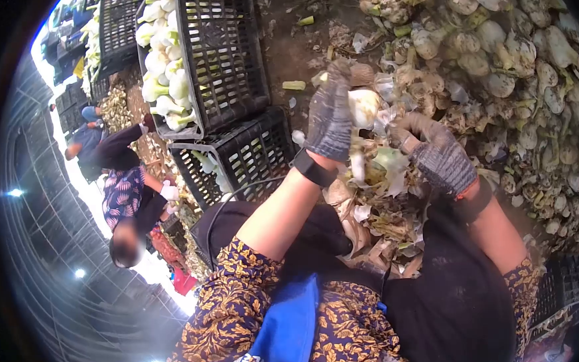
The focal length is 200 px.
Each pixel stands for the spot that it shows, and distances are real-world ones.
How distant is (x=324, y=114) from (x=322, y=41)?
0.913 ft

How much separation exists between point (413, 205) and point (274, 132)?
1.203ft

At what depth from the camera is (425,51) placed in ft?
0.696

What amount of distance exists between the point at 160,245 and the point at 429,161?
109.46 inches

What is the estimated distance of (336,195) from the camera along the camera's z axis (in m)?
0.509

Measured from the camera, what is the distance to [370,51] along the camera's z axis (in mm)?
320

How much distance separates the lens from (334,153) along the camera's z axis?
22.3 centimetres

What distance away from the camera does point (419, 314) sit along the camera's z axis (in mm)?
143

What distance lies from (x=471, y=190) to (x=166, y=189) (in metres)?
1.297

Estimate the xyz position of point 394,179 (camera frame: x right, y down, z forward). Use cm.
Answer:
(17.9, -0.3, 31.8)

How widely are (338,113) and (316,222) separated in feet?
1.019

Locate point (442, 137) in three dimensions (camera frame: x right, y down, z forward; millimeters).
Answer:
(171, -51, 178)

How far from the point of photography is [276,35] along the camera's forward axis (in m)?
0.413

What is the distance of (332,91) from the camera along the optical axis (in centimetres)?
18.9

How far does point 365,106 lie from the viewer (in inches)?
8.41

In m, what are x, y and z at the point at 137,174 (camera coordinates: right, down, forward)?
(-0.889, -0.039, 0.945)

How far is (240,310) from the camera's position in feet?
0.596

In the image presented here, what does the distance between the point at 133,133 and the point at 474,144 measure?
163.2 cm
